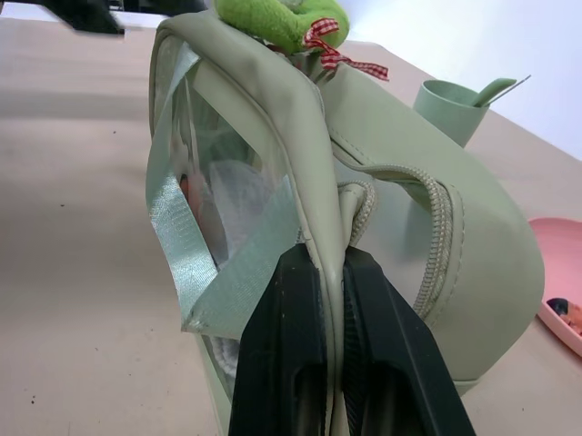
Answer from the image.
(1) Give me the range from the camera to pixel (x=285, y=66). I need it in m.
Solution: 0.125 m.
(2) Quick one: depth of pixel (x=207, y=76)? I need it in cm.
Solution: 15.0 cm.
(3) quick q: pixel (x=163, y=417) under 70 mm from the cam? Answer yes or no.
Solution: No.
